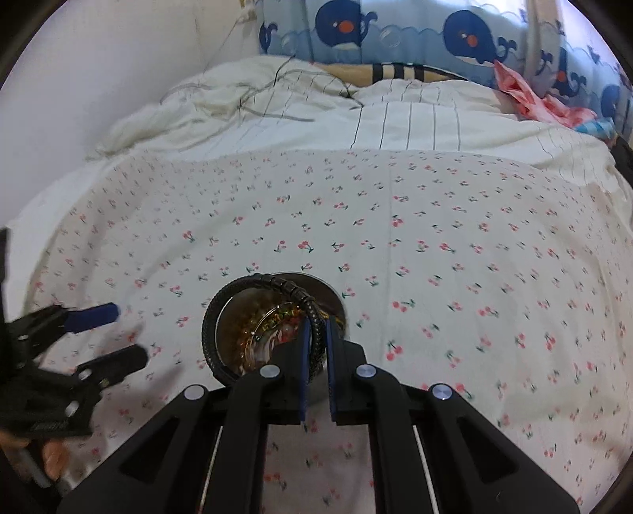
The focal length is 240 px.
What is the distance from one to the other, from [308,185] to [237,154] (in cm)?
23.3

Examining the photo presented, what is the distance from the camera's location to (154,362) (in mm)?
186

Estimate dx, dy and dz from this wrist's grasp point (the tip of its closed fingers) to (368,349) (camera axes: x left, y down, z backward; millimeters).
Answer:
(-39, 30, -53)

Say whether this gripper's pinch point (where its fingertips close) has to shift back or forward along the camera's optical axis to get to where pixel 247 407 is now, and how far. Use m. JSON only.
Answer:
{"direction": "back", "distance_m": 0.069}

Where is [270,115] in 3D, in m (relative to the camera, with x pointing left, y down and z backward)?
(0.132, -0.418, -0.577)

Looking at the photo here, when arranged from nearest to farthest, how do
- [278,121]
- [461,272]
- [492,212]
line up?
1. [461,272]
2. [492,212]
3. [278,121]

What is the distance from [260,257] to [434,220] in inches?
8.13

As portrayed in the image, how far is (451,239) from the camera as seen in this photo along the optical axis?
0.240 meters

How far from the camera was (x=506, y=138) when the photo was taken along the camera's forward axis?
0.362 meters

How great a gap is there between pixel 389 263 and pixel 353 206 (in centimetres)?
10.1

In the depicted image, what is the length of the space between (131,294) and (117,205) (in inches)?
9.78

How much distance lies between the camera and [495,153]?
1.182 feet

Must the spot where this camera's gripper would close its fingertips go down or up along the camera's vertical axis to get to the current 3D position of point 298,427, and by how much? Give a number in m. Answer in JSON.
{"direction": "down", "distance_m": 0.082}

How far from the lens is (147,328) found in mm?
212

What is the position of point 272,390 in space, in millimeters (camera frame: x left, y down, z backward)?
(15, 41, -72)

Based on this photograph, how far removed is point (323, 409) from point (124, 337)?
9.20 inches

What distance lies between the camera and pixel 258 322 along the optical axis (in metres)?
0.181

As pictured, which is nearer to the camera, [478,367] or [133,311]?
[478,367]

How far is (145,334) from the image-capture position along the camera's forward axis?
0.207 metres

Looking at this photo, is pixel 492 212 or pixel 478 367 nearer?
pixel 478 367

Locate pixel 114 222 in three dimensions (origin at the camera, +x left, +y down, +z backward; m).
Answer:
(0.401, -0.085, -0.348)

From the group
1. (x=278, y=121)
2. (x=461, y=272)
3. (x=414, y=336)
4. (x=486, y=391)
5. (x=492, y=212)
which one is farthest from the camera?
(x=278, y=121)

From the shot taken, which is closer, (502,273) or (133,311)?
(502,273)

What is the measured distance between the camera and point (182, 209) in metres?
0.341

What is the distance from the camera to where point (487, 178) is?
28.7cm

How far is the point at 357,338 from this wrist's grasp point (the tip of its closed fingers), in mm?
73

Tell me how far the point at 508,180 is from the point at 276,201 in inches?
14.22
